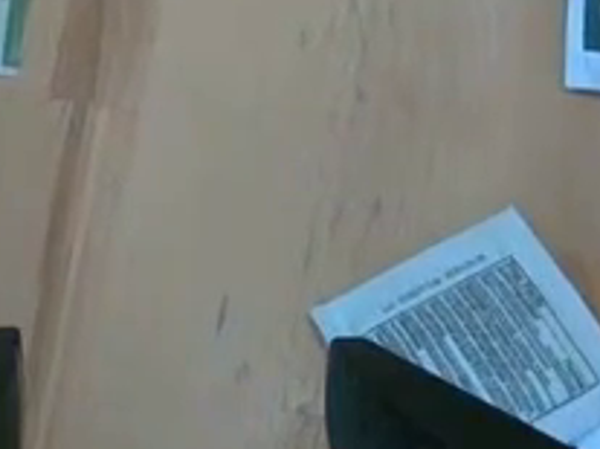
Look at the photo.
Say the depth of pixel (575, 33).
[A] 133 millimeters
[B] 257 millimeters
B
What's the distance between pixel (82, 198) and pixel (85, 24)?
[A] 94 millimeters
[B] 133 millimeters
[C] 66 millimeters
[D] 47 millimeters
D
Distance of pixel (163, 18) relative to pixel (317, 94)?
[A] 43 millimeters
[B] 28 millimeters
A
Give me the depth of pixel (491, 224).
[A] 373 millimeters
[B] 236 millimeters
B
the depth at pixel (485, 210)?
[A] 118 millimeters
[B] 59 millimeters
[C] 239 millimeters
C
Using depth, how far is pixel (575, 33) from pixel (491, 224)?
[A] 58 millimeters
[B] 28 millimeters
[C] 13 millimeters
[D] 124 millimeters
A
Give me the range from the camera to pixel (82, 198).
[A] 220 millimeters
[B] 454 millimeters
A
